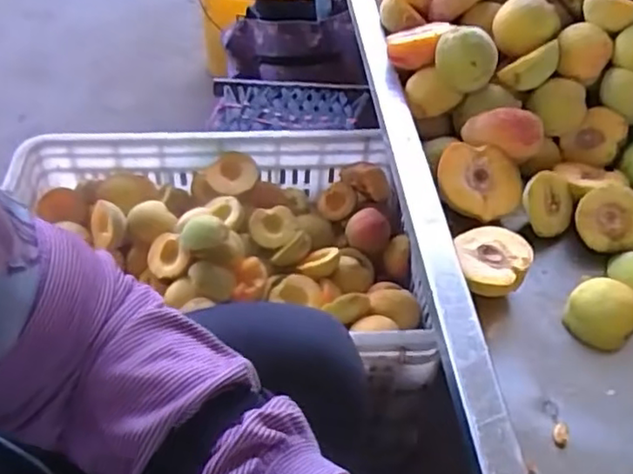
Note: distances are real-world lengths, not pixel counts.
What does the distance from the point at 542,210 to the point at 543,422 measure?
8.88 inches

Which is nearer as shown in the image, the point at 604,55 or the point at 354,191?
the point at 604,55

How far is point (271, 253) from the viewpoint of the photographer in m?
0.808

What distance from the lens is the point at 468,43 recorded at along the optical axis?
0.628m

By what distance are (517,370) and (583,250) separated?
161 millimetres

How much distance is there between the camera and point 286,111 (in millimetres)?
1038

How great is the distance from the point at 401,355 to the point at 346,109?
45.7cm

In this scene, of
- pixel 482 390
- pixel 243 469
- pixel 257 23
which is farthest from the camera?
pixel 257 23

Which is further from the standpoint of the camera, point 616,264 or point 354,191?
point 354,191

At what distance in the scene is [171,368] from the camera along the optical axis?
0.318m

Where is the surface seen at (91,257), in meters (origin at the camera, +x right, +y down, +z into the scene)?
(-0.122, 0.011, 0.343)

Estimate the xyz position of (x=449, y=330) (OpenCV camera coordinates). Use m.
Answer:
(0.091, 0.064, 0.441)

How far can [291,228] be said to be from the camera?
2.717 ft

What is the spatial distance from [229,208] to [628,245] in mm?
460

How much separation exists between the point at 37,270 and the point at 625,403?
0.410 m

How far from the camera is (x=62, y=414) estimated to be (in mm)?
324

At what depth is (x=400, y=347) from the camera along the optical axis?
0.659 meters

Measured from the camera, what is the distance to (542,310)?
53.6 centimetres

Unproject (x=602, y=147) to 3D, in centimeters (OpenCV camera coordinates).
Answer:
(27.7, -8.6, 64.4)

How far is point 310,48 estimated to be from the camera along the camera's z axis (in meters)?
1.142

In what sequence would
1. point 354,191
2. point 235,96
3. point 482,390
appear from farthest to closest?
point 235,96 > point 354,191 > point 482,390

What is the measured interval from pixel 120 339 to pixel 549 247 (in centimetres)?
41.7

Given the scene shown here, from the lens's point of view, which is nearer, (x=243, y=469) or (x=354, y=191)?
(x=243, y=469)
